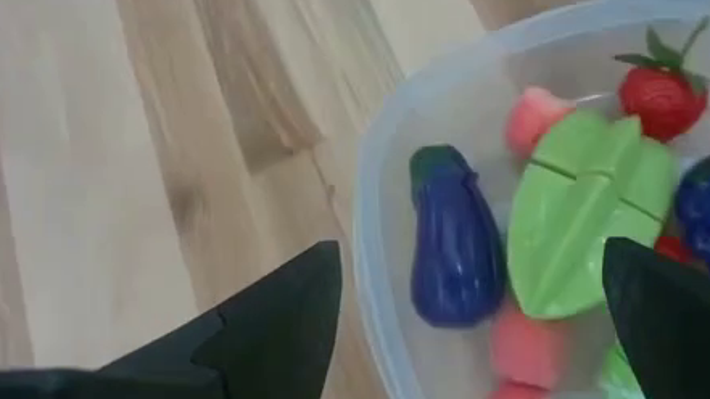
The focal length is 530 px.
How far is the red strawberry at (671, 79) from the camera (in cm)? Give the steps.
Physical size ≈ 2.8 cm
Edge pixels: (625, 79), (702, 80)
Size in pixels = √((702 − 625)² + (80 − 79)²) = 77 px
Depth = focal length × physical size / size in pixels = 530 × 2.8 / 77 = 19.3 cm
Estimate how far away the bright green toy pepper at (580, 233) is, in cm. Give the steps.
Physical size ≈ 7.1 cm
Edge pixels: (551, 317), (621, 120)
Size in pixels = √((621 − 551)² + (317 − 120)²) = 209 px
Depth = focal length × physical size / size in pixels = 530 × 7.1 / 209 = 18.0 cm
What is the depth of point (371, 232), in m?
0.19
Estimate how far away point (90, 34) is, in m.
0.29
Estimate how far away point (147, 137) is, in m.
0.27
